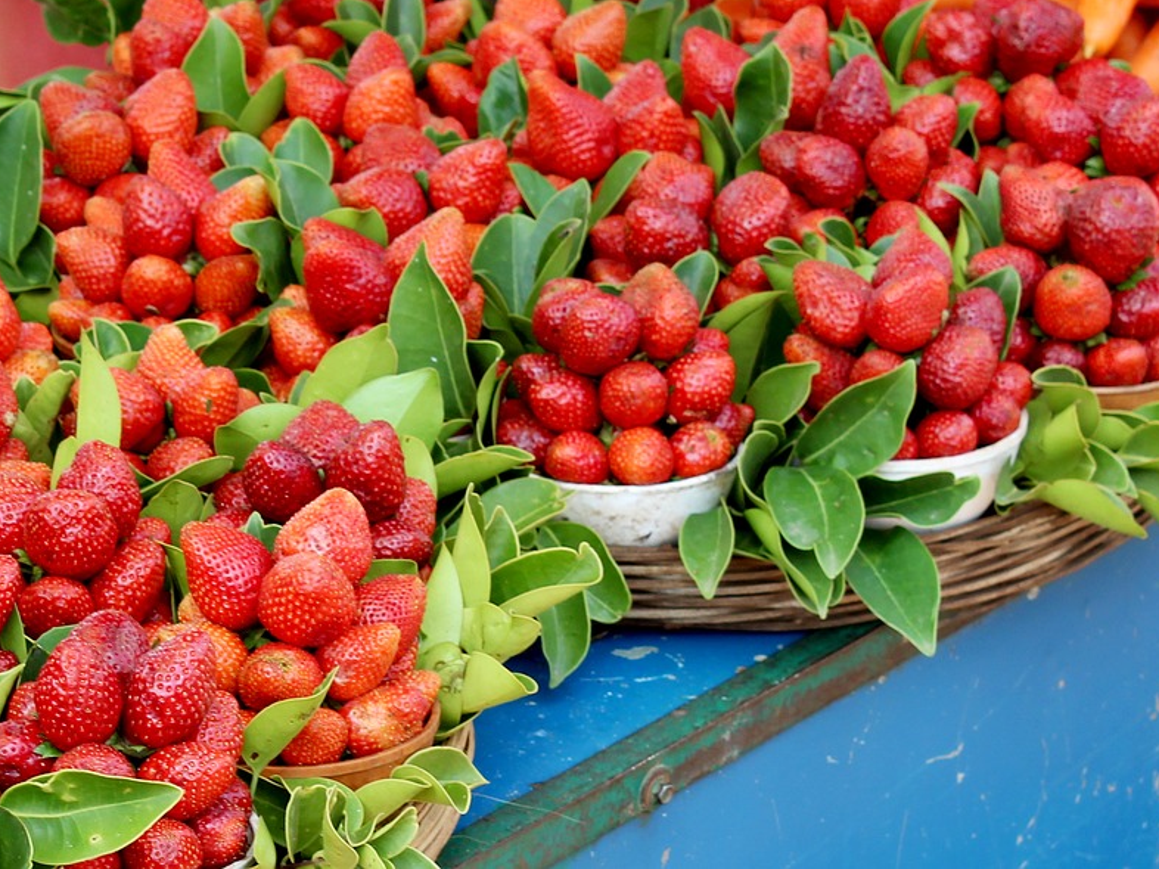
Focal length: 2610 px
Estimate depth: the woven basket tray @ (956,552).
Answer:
4.0ft
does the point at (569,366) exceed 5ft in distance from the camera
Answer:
No
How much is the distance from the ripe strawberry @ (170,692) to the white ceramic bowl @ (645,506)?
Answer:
0.9ft
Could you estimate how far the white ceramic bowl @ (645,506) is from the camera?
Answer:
3.9ft
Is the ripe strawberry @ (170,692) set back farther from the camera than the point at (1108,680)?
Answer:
No
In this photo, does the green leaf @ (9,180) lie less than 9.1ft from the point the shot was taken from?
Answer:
Yes
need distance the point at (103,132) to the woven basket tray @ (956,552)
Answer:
1.6ft
